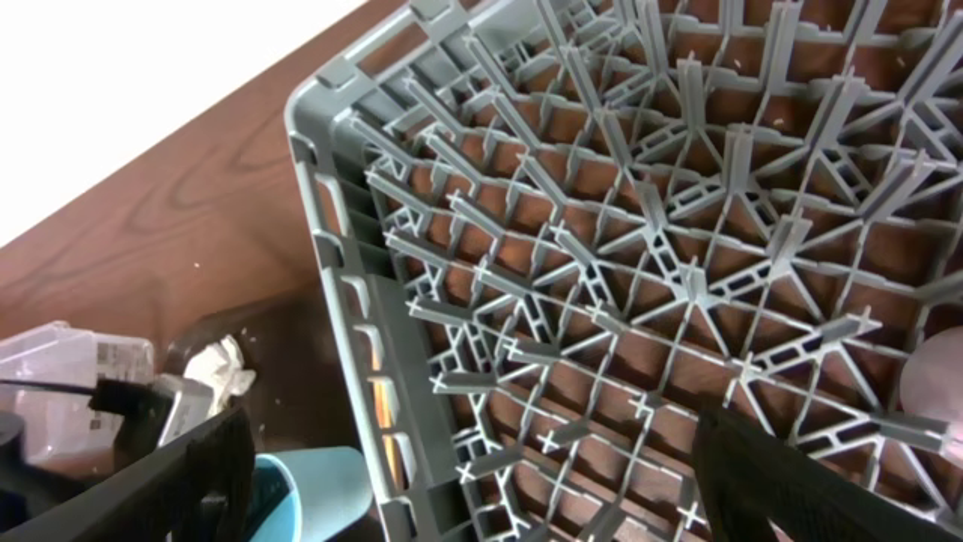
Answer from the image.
If I'm the end effector, what's the offset to the light-blue cup from my fingertips? It needs 10.3 cm to the left, 20.8 cm down and 15.9 cm forward.
